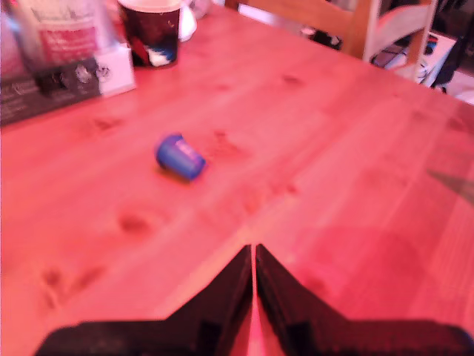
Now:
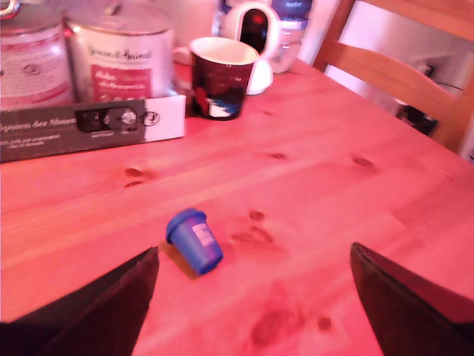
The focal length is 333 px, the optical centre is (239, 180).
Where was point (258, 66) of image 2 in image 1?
[183, 12]
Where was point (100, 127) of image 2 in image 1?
[61, 90]
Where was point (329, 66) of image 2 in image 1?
[240, 5]
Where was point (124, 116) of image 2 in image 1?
[80, 76]
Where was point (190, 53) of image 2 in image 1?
[121, 7]
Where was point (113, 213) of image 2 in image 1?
[102, 156]
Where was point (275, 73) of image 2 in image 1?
[197, 19]
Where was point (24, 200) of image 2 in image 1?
[18, 162]
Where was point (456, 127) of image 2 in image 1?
[357, 38]
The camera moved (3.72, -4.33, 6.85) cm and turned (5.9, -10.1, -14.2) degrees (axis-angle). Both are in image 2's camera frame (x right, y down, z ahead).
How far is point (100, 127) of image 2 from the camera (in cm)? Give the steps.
In image 1: (61, 90)
Lens distortion: small
Without the rotation = (61, 90) rotated by (-5.9, 10.1, 14.2) degrees = (154, 100)
Parallax in x = 154 - 100 = 54 px
Pixels from centre = 154 - 239 = -85 px
Depth = (focal length · move right - pixels from centre · move ahead) / parallax = (333 · 3.72 - (-85) · 6.85) / 54 = (1238.76 - (-582.25)) / 54 = 1821.01 / 54 = 33.7 cm
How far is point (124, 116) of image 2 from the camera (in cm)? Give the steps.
In image 1: (80, 76)
Lens distortion: small
Without the rotation = (80, 76) rotated by (-5.9, 10.1, 14.2) degrees = (173, 92)
Parallax in x = 173 - 124 = 49 px
Pixels from centre = 173 - 239 = -66 px
Depth = (focal length · move right - pixels from centre · move ahead) / parallax = (333 · 3.72 - (-66) · 6.85) / 49 = (1238.76 - (-452.1)) / 49 = 1690.86 / 49 = 34.5 cm
